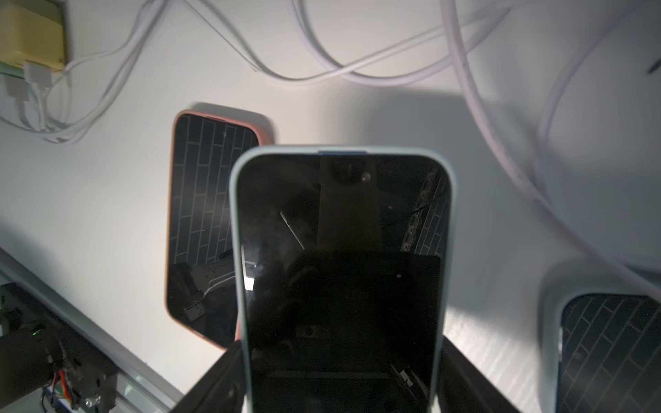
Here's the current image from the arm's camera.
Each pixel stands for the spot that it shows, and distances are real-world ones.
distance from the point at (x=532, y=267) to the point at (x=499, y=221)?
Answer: 25 millimetres
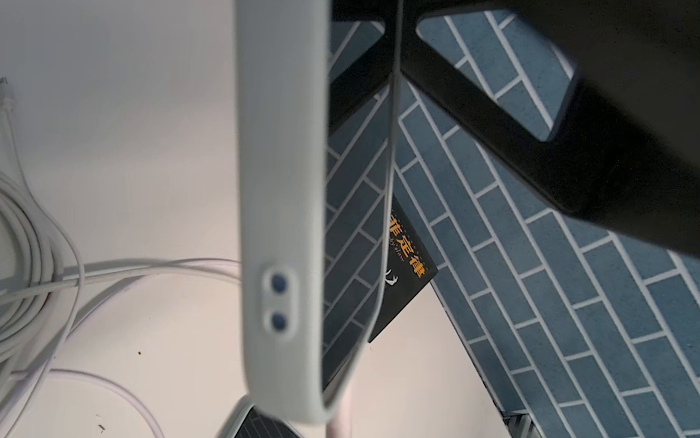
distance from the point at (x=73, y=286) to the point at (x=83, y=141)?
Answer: 108 millimetres
